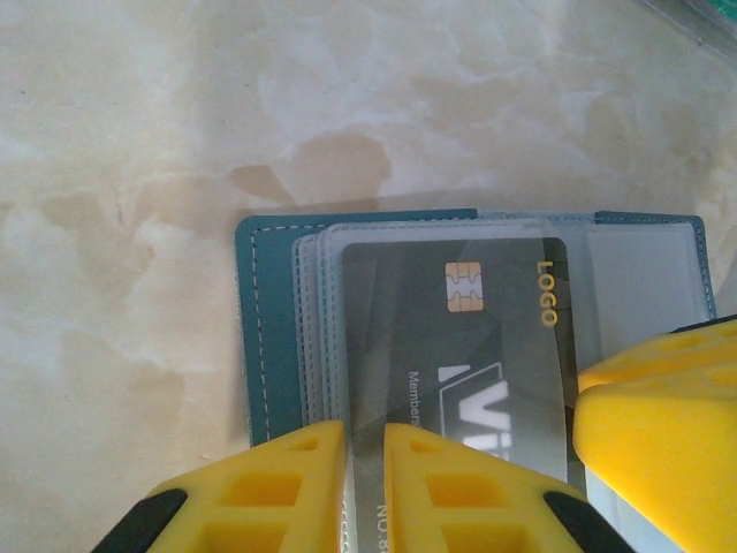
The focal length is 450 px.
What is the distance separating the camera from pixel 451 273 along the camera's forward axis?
0.104 m

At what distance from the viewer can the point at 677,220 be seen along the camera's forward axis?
0.154 meters

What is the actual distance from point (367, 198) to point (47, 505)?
8.9cm

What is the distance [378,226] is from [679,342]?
0.080 meters

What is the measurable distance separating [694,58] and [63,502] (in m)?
0.250

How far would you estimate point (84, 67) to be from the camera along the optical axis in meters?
0.089

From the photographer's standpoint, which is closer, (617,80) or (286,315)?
(286,315)

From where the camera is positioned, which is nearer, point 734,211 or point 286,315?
point 286,315

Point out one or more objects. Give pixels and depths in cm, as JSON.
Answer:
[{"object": "marbled table", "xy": [138, 138], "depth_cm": 9.2}]

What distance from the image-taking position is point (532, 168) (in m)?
0.137

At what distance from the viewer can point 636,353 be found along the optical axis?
0.110 metres

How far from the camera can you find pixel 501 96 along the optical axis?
0.443ft

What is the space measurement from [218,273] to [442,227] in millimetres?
51

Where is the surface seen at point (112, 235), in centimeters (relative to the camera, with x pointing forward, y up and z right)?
(8.8, 0.9, -4.9)

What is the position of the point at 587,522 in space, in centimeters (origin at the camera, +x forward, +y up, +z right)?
(5.7, -3.1, 2.9)

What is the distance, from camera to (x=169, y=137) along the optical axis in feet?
0.310

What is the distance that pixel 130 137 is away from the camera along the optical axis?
91 millimetres

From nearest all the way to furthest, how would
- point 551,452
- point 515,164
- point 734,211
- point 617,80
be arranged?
point 551,452
point 515,164
point 617,80
point 734,211
